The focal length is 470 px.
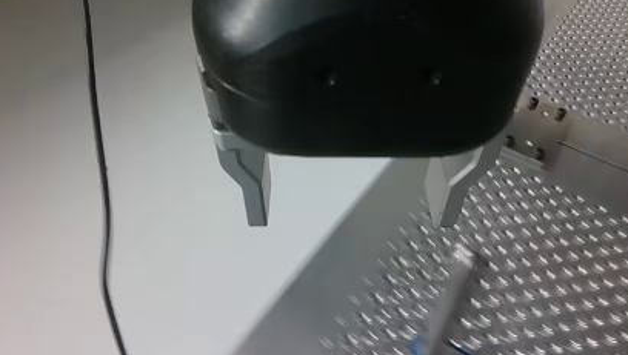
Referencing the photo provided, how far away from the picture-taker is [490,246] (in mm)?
387

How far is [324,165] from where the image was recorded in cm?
45.3

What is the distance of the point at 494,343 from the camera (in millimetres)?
330

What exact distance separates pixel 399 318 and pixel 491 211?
5.58 inches

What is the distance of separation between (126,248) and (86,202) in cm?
6.9

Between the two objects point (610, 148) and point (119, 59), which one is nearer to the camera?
point (610, 148)

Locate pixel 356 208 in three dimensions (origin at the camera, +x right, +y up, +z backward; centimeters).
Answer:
(3.7, -2.7, -41.2)

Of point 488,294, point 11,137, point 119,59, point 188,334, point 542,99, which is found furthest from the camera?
point 119,59

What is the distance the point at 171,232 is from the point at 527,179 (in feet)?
1.08

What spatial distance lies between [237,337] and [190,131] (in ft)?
0.79

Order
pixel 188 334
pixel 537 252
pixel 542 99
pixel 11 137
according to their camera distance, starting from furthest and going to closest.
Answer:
pixel 542 99
pixel 11 137
pixel 537 252
pixel 188 334

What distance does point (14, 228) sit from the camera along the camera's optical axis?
15.34 inches

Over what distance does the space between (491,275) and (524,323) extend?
4.2 cm

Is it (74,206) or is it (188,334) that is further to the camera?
(74,206)

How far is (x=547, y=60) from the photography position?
0.59m

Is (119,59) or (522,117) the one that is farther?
(119,59)

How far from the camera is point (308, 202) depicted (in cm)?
41.9

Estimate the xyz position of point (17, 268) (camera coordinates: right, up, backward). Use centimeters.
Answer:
(-22.9, -7.0, -36.2)

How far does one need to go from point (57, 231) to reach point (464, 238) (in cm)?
33.8

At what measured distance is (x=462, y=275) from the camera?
0.20 m

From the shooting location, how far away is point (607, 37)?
64.0cm

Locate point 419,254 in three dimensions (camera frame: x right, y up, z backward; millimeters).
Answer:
(86, -63, -380)

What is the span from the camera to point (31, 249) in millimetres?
375
